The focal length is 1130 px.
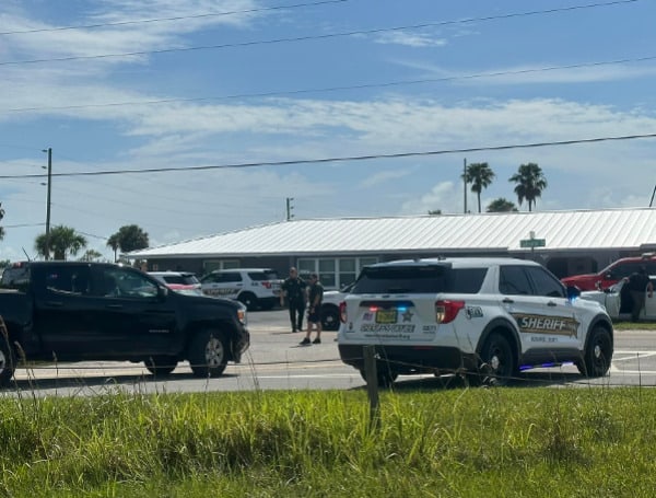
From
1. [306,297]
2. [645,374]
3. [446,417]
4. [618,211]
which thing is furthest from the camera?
[618,211]

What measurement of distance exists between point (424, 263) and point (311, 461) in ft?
22.6

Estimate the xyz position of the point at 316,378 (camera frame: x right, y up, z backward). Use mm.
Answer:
(-173, -1942, -16984)

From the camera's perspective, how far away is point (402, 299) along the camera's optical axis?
564 inches

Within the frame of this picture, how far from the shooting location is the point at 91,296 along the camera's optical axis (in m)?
16.8

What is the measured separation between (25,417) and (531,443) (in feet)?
13.3

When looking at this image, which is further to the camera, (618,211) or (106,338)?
(618,211)

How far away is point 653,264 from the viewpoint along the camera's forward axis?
34375mm

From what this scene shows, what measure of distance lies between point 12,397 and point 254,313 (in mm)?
35868

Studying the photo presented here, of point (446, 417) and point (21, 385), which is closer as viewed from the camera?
point (446, 417)

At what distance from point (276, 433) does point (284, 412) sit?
0.26 m

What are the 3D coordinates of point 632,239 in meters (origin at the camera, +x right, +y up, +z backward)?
(13.58, 0.44, -50.31)

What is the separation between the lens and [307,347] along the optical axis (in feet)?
82.9

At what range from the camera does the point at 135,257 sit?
200ft

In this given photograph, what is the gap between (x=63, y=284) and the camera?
16.7 meters

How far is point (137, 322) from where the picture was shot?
56.3ft

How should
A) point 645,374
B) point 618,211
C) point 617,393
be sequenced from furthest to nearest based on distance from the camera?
point 618,211 → point 645,374 → point 617,393

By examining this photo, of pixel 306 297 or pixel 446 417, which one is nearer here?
pixel 446 417

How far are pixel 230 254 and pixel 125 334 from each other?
4186 centimetres

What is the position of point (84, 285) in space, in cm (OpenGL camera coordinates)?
(-364, -54, -1688)

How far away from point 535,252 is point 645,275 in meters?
19.8

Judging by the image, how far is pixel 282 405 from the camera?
895 centimetres

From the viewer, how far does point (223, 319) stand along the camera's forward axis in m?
18.1
